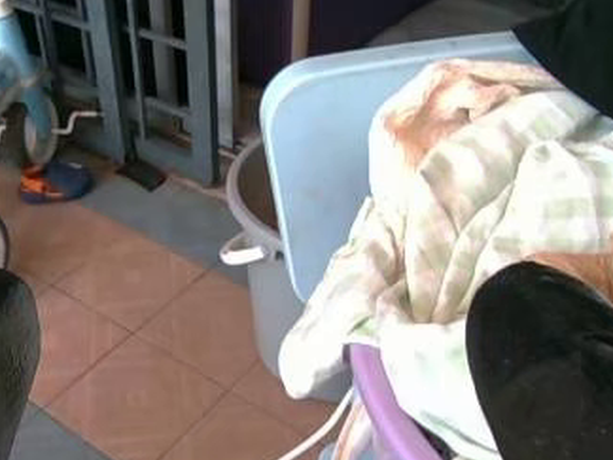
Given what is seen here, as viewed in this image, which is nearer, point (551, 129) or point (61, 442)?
point (551, 129)

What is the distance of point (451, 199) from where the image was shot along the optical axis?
43.1cm

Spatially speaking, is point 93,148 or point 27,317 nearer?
point 27,317

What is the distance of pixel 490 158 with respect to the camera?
1.465 feet

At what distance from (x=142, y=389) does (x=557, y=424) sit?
1032 millimetres

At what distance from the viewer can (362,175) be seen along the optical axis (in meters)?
0.509

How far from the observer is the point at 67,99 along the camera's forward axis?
1.460 metres

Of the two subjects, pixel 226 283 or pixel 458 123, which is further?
pixel 226 283

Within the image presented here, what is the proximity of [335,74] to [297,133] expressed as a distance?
43mm

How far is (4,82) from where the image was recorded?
4.168ft

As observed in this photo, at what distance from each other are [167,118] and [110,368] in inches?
20.50

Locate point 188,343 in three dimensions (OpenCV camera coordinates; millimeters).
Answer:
(-175, 169, 1127)

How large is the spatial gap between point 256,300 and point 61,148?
66.7 cm

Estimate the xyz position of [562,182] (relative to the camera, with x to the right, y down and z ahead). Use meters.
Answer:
(0.131, -0.024, 0.417)

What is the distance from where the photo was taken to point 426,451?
0.320 meters

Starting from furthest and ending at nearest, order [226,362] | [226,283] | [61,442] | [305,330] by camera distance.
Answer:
[226,283] > [226,362] > [61,442] > [305,330]

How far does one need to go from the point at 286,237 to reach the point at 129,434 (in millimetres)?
585

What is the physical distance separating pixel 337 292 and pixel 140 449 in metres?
0.689

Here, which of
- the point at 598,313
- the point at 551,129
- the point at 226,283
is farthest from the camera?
the point at 226,283

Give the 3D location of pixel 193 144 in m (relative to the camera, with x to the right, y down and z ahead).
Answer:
(-0.200, -0.150, 1.359)

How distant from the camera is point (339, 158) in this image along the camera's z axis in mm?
503

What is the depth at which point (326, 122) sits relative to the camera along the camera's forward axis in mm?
494

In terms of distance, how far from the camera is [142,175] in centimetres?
141.2
